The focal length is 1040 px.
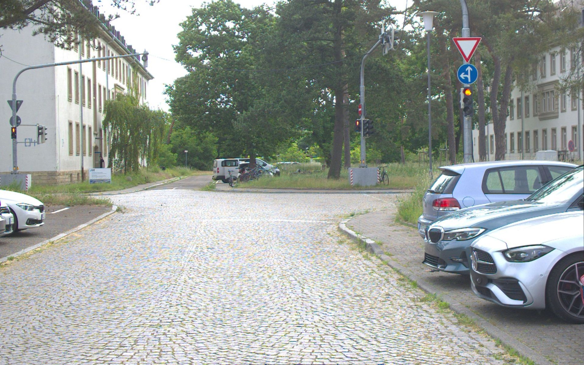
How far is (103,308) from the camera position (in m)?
10.8

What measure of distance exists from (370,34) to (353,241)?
34.6 metres

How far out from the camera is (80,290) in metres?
12.5

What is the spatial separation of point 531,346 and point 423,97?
4591 cm

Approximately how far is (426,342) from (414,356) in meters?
0.84

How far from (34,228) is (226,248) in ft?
18.0

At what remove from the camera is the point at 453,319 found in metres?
10.5

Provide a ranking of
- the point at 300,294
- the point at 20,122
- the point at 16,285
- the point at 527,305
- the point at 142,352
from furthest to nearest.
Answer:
1. the point at 20,122
2. the point at 16,285
3. the point at 300,294
4. the point at 527,305
5. the point at 142,352

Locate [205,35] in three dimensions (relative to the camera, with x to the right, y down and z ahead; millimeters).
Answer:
(-5800, -9754, 71557)

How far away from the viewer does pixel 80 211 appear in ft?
106

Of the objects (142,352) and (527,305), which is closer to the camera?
(142,352)

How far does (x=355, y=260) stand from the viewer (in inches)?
652

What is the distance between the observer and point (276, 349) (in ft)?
27.3

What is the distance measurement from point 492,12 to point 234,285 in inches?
1476

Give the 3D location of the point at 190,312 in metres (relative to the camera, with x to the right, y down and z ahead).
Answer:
(-1.00, 1.33, 10.42)

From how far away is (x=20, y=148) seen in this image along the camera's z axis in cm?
6243

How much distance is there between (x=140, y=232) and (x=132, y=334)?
554 inches

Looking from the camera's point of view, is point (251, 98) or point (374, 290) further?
point (251, 98)

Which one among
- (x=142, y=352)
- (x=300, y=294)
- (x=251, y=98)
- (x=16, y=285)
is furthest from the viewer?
(x=251, y=98)

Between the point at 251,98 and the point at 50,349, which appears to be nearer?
the point at 50,349

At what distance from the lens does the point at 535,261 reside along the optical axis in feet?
32.0

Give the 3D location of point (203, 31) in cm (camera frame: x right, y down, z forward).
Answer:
(-619, -1044, 7429)

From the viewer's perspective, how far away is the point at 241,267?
14.9 meters
